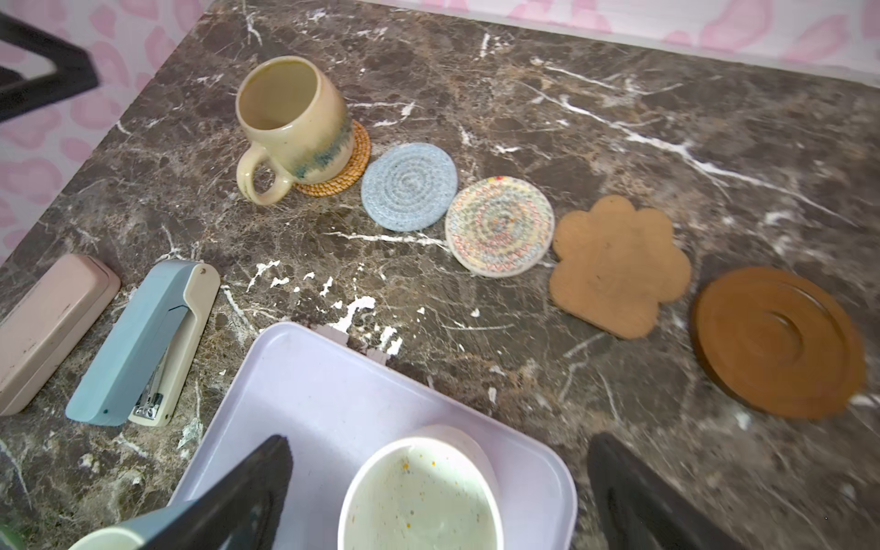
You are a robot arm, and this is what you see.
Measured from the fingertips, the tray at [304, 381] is 24 cm away.
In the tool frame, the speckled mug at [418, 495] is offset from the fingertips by 1 cm left, 17 cm down and 9 cm forward.
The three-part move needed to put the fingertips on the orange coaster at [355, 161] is 9 cm left, 3 cm up and 32 cm forward.
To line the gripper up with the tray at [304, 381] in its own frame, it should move 12 cm left and 13 cm down.
